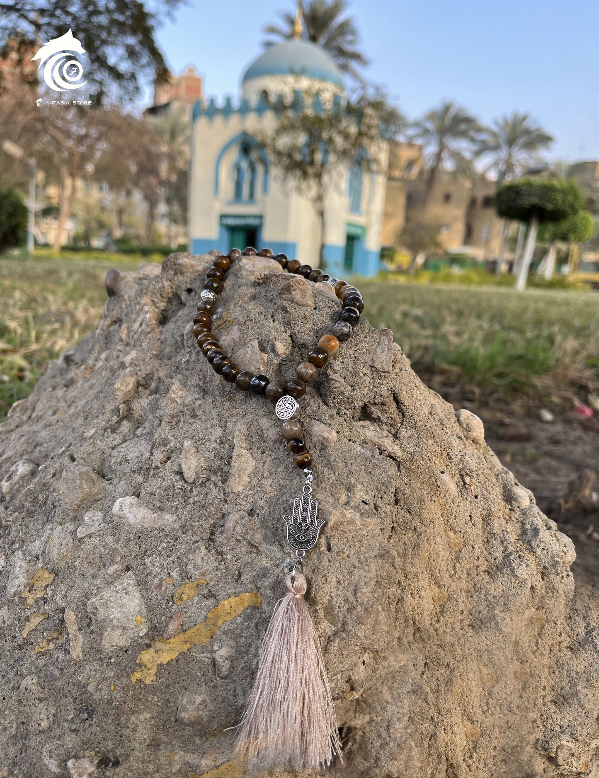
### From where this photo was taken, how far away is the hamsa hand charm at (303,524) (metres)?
0.308 metres

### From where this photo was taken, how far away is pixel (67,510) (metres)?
0.323 metres

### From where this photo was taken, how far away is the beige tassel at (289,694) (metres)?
0.281 metres

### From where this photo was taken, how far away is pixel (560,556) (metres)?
0.338 metres

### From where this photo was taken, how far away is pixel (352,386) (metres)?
0.349 metres

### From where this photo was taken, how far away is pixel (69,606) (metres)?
0.299 metres

